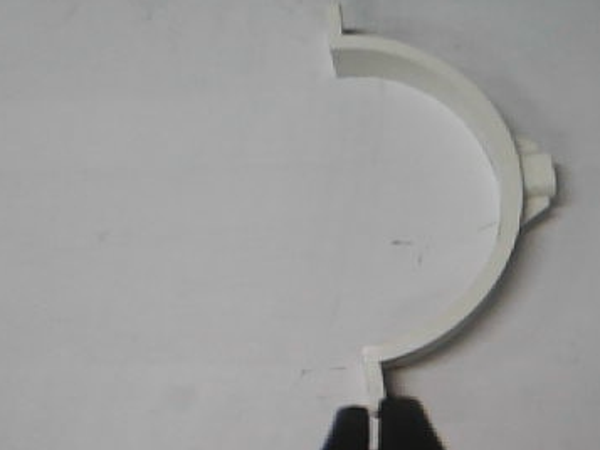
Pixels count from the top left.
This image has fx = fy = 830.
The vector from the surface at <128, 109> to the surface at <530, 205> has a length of 15.8 cm.
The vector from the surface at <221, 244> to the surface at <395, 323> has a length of 7.1 cm.
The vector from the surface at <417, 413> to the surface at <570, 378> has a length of 18.8 cm.
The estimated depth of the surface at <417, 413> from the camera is 10.6 cm.
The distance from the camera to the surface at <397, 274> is 29.6 cm.
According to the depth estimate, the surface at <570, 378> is 27.5 cm from the camera.
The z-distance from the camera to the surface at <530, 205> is 28.7 cm.
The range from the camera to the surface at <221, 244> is 30.8 cm.
